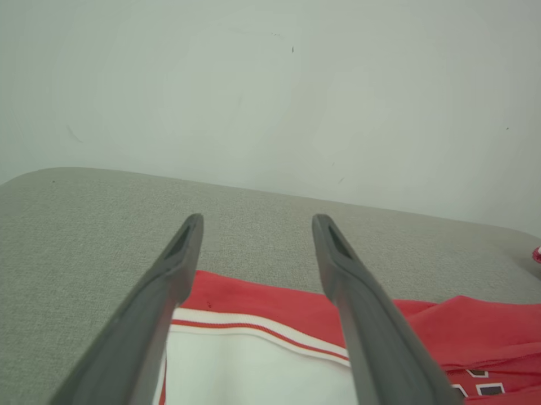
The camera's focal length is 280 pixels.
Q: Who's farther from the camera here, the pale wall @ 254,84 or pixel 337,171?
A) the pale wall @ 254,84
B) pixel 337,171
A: B
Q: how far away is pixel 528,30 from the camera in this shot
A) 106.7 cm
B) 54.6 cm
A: B
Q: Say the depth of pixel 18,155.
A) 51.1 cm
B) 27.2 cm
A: A
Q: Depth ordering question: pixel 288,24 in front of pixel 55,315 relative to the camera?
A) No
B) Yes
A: A
